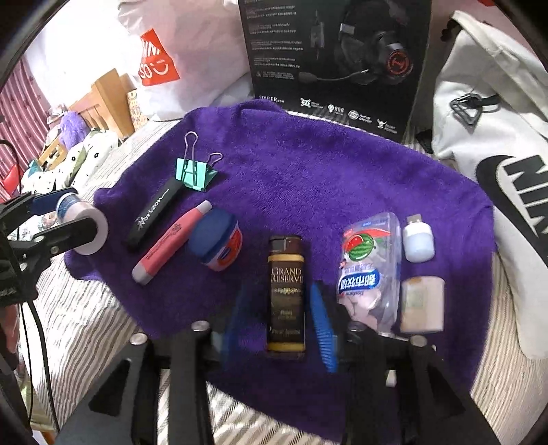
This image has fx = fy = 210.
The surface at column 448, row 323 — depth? Approximately 10.3cm.
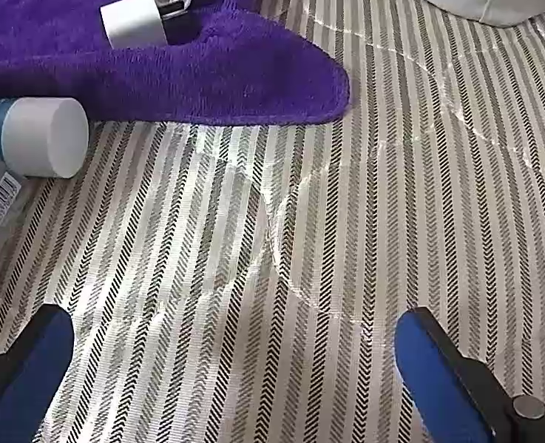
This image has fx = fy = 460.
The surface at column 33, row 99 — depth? Approximately 17.6cm.
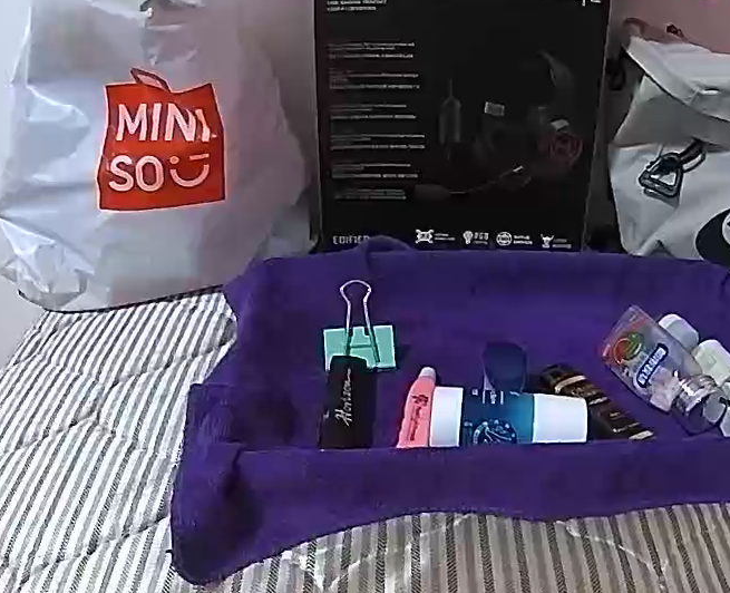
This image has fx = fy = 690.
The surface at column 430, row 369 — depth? Approximately 38.9cm.
